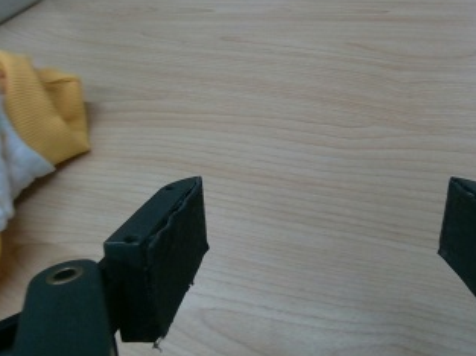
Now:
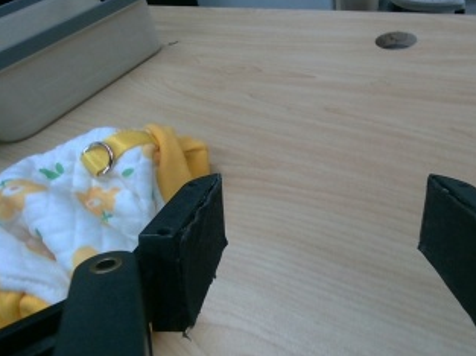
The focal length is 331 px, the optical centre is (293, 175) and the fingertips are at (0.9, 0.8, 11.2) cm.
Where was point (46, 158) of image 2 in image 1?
out of view
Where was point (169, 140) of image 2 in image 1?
[20, 68]
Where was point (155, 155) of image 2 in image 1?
out of view
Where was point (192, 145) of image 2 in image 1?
[58, 76]
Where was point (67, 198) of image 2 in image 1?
out of view
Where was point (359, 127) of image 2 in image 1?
[255, 51]
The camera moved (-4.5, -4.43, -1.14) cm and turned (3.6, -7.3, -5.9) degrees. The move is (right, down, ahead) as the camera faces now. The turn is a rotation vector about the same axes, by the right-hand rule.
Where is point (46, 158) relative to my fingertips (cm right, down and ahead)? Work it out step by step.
Match in image 1: out of view, so can't triangulate
Depth by eye ≈ 21.1 cm
Right of the camera ≈ -15.9 cm
Down from the camera ≈ -1.1 cm
From the fingertips = (right, down, depth) − fingertips = (-15.9, -1.1, 21.1) − (0.9, 0.8, 11.2) = (-16.8, -1.9, 9.9) cm
Between the fingers? no
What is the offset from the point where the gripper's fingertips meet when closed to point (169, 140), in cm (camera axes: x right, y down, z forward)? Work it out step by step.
Match in image 1: (20, 68)
Lens distortion: small
Corrected for the turn = (20, 68) rotated by (-3.6, 7.3, 5.9) degrees = (98, 76)
Shift in x = 98 − 169 = -71 px
Pixels from centre = 98 − 293 = -195 px
Depth = (focal length × move right − pixels from centre × move ahead) / shift = (331 × (-4.5) − (-195) × (-1.14)) / (-71) = (-1489.5 − 222.3) / (-71) = -1711.8 / (-71) = 24.1 cm
Right of the camera = (x − centre x) × depth / focal length = (169 − 293) × 24.1 / 331 = -9.0 cm
Down from the camera = (y − centre y) × depth / focal length = (140 − 175) × 24.1 / 331 = -2.5 cm
From the fingertips = (right, down, depth) − fingertips = (-9.0, -2.5, 24.1) − (0.9, 0.8, 11.2) = (-9.9, -3.3, 12.9) cm
Between the fingers? no
